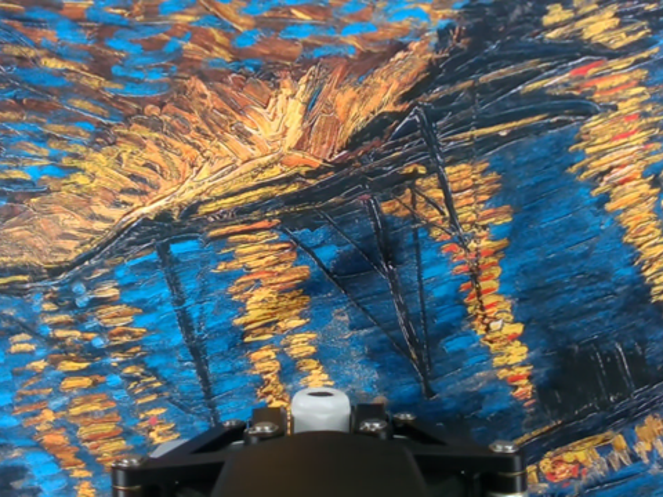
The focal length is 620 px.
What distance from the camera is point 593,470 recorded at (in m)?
0.49

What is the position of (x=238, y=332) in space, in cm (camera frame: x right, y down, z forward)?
(-7.4, 6.6, 49.1)

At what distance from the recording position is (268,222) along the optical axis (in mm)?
485

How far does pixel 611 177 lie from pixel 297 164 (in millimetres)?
237

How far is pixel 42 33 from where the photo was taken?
0.48 metres

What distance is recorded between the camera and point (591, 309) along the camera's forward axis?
1.580ft

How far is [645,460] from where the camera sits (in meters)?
0.49

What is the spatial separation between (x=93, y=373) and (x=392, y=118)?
12.18 inches

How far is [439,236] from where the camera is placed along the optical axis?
1.583ft

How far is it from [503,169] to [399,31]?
13.0 cm

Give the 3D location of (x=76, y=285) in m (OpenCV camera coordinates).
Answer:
(-0.202, 0.029, 0.492)

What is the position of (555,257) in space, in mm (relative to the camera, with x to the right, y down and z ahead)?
(171, 7, 480)

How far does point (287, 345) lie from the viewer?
1.617ft

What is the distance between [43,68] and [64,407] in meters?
0.27

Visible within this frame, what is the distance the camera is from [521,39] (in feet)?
1.55

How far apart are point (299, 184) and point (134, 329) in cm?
17.4

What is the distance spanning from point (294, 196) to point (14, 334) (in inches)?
9.80

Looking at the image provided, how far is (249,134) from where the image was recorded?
1.571 ft
